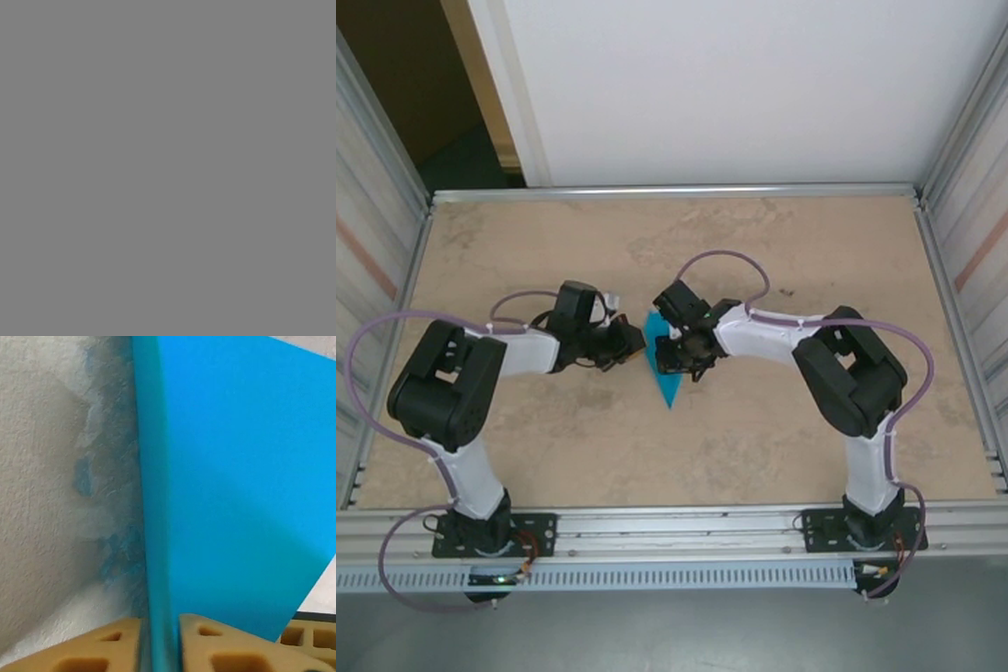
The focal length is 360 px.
The sideways and vertical offset from the gripper's axis to the plane at (268, 465) is 0.032 metres right and 0.035 metres up.
The forward offset of the plane at (268, 465) from the gripper's fingertips along the gripper's axis is 0.028 metres.
